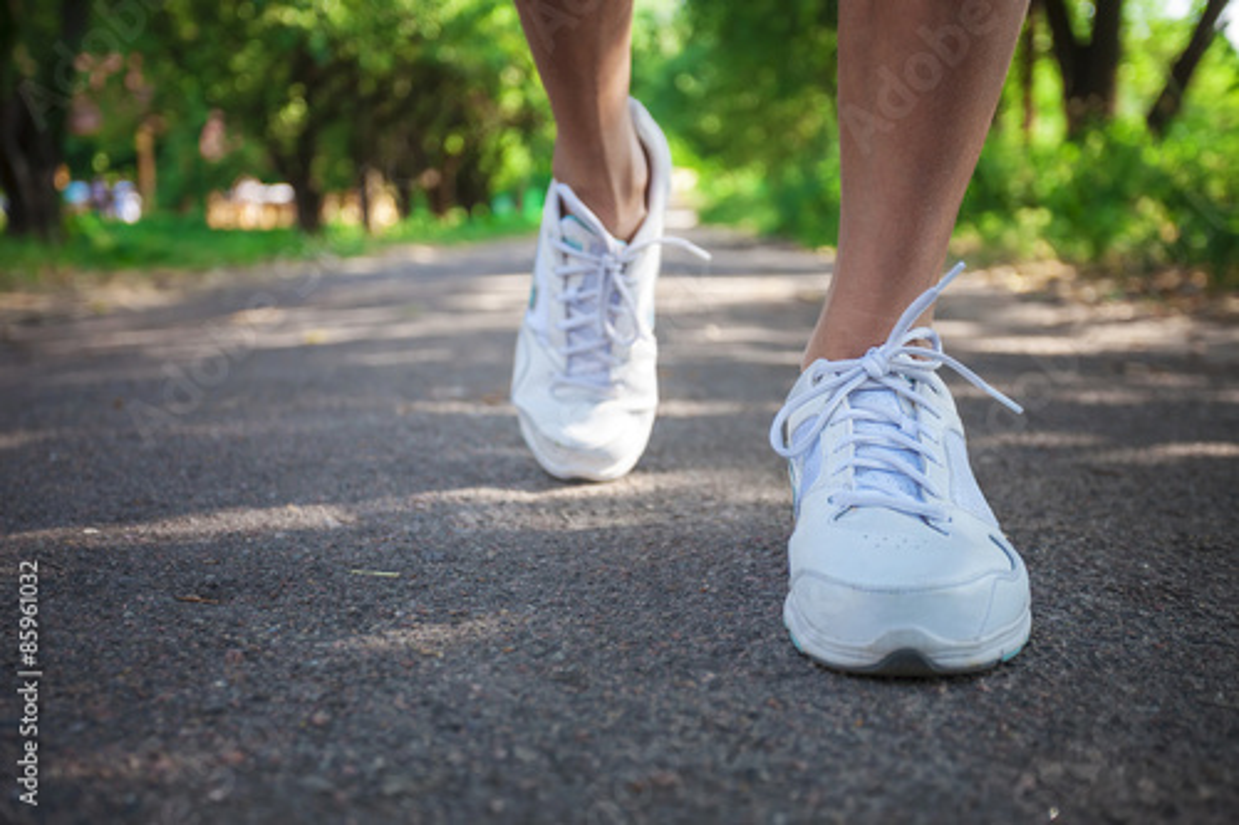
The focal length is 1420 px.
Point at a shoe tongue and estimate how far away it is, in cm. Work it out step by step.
Location: (588, 301)
Edge pixels: (581, 219), (591, 380)
Size in pixels = sqrt((591 - 581)**2 + (380 - 219)**2) = 161 px
Actual size ~ 9.3 cm
Distance from the camera = focal length * actual size / size in pixels = 1420 * 9.3 / 161 = 82.0 cm
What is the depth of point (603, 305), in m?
0.824
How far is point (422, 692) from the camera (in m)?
0.565
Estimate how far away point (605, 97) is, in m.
0.783
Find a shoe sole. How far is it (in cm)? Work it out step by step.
Location: (908, 650)
Edge pixels: (791, 642), (1019, 650)
Size in pixels = sqrt((1019 - 791)**2 + (650 - 642)**2) = 228 px
Actual size ~ 9.3 cm
Distance from the camera = focal length * actual size / size in pixels = 1420 * 9.3 / 228 = 57.9 cm
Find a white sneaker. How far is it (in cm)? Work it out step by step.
Location: (895, 519)
Edge pixels: (866, 355), (925, 672)
Size in pixels = sqrt((925 - 866)**2 + (672 - 355)**2) = 322 px
Actual size ~ 13.9 cm
Distance from the camera = focal length * actual size / size in pixels = 1420 * 13.9 / 322 = 61.3 cm
